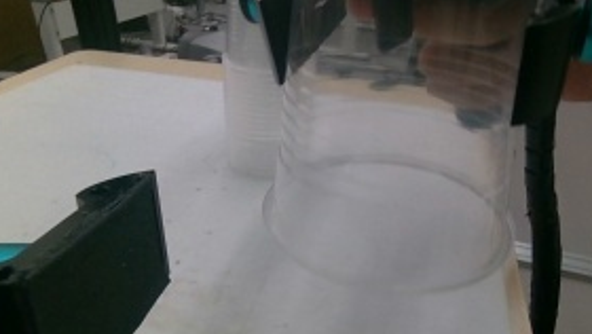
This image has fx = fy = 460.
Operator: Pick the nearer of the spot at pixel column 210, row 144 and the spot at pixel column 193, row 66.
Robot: the spot at pixel column 210, row 144
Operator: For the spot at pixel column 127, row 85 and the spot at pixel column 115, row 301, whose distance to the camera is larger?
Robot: the spot at pixel column 127, row 85
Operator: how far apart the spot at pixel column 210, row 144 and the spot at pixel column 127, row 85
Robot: 18.4 cm
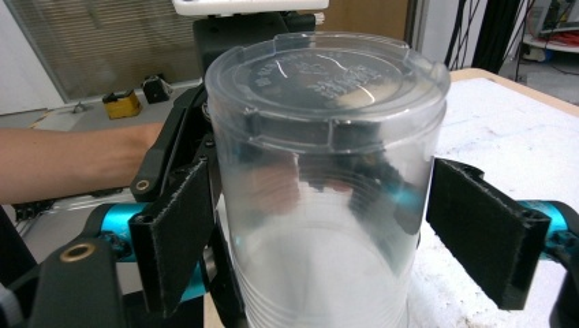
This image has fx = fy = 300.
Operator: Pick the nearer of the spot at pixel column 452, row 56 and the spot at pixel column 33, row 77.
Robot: the spot at pixel column 452, row 56
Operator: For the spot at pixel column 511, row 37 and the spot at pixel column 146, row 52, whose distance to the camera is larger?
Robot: the spot at pixel column 146, row 52
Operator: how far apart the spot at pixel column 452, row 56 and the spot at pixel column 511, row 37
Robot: 25.2 cm
